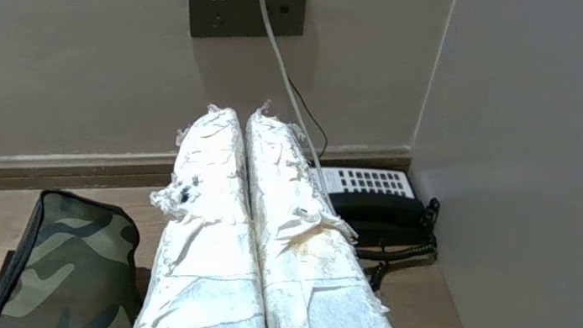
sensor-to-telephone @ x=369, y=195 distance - 96 centimetres.
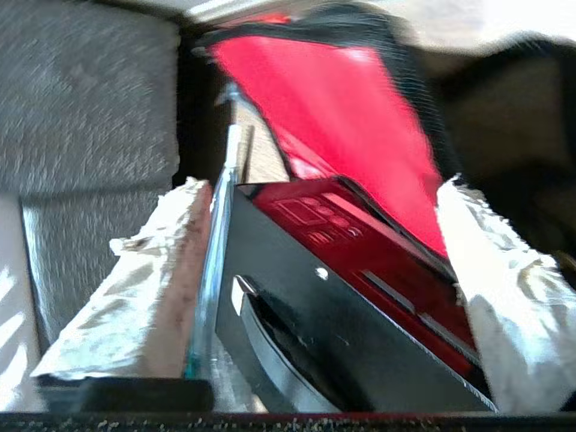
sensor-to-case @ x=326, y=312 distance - 24 centimetres.
